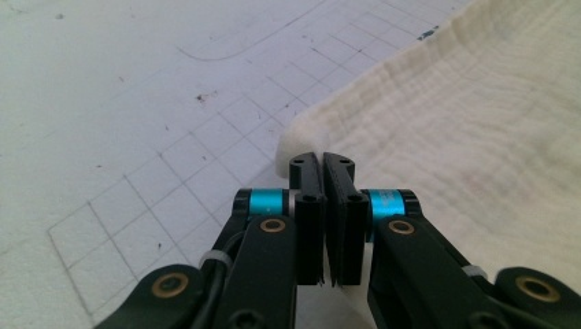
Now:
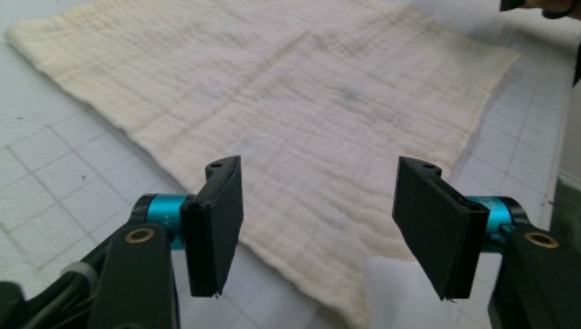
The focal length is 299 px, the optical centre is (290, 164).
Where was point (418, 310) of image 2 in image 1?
out of view
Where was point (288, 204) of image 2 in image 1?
hidden
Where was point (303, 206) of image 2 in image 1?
hidden
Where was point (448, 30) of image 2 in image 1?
out of view
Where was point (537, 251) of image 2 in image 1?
on the gripper
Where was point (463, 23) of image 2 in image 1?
out of view
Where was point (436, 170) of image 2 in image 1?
on the gripper
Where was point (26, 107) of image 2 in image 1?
[105, 152]
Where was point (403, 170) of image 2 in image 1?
on the gripper
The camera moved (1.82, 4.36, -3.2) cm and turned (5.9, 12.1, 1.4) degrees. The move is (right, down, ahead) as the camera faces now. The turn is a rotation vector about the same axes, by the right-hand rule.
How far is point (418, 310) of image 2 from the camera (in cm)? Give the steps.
In image 1: out of view, so can't triangulate
Estimated depth ≈ 12.6 cm
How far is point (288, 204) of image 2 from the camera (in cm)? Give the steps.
In image 1: hidden, so can't triangulate
Estimated depth ≈ 14.9 cm
